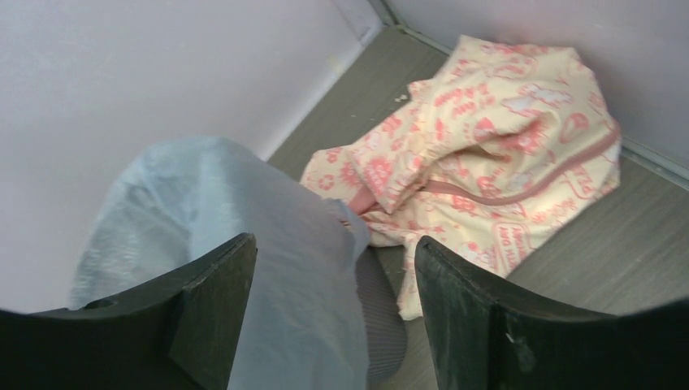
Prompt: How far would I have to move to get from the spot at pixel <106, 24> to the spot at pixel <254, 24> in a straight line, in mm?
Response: 214 millimetres

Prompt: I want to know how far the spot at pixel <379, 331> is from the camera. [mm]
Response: 392 millimetres

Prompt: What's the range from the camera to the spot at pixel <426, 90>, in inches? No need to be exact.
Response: 20 inches

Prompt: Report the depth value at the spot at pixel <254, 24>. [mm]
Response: 586 millimetres

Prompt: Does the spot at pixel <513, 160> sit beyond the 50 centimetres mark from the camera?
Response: No

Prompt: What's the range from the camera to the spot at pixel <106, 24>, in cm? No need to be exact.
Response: 49 centimetres

